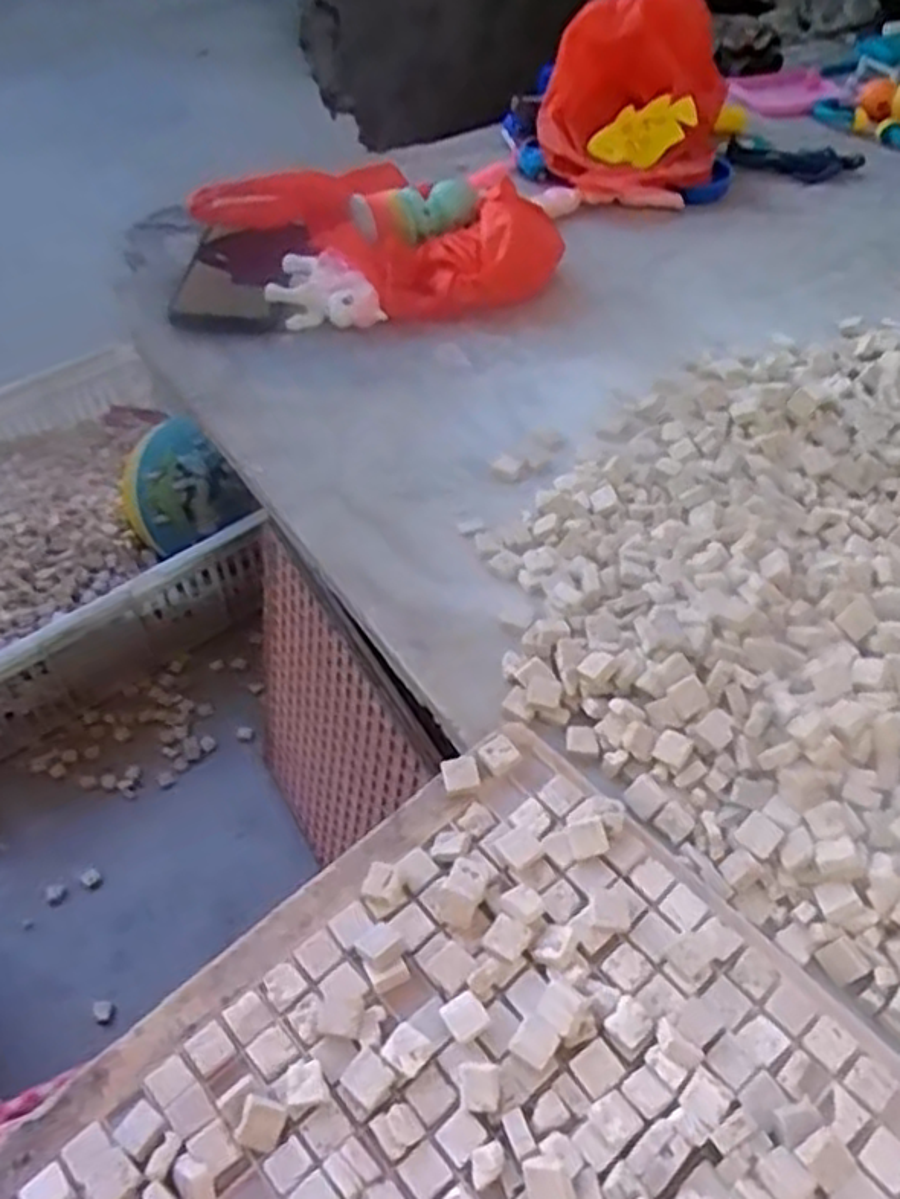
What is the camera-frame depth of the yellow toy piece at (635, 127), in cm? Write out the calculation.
Edge pixels: (606, 164), (688, 95)
Real span parallel to the image plane ≈ 9.6 cm
Span in pixels = √((688 − 606)² + (164 − 95)²) = 107 px
Focal length ≈ 940 px
Depth = focal length × real span / span in pixels = 940 × 9.6 / 107 = 84.3 cm
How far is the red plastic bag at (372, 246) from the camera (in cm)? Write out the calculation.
Edge pixels: (186, 272), (563, 241)
Real span parallel to the image plane ≈ 29.0 cm
Span in pixels = √((563 − 186)² + (272 − 241)²) = 378 px
Depth = focal length × real span / span in pixels = 940 × 29.0 / 378 = 72.1 cm
